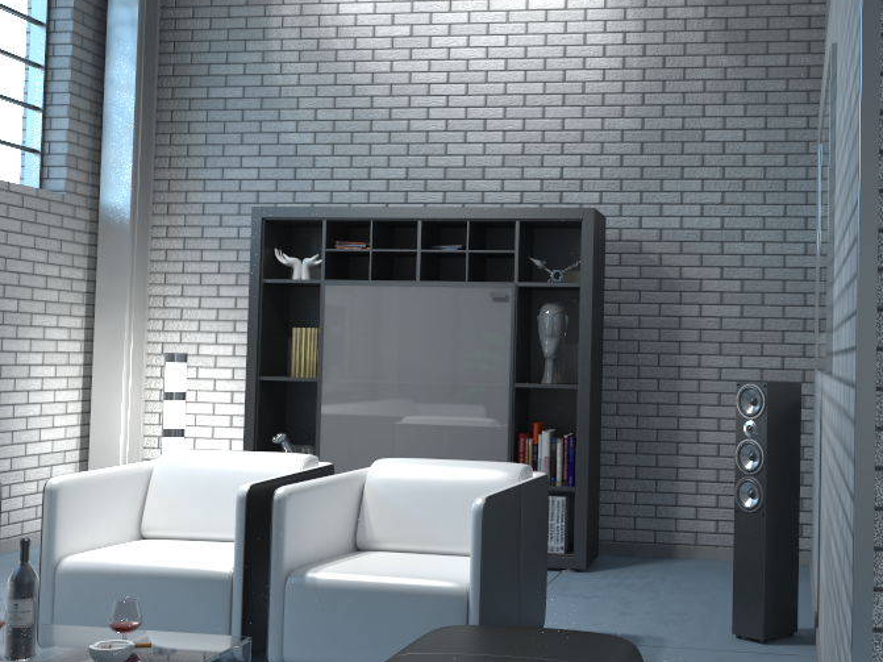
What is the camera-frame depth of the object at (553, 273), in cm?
637.7
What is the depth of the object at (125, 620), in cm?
327.6
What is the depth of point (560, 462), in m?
6.27
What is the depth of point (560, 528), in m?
6.20
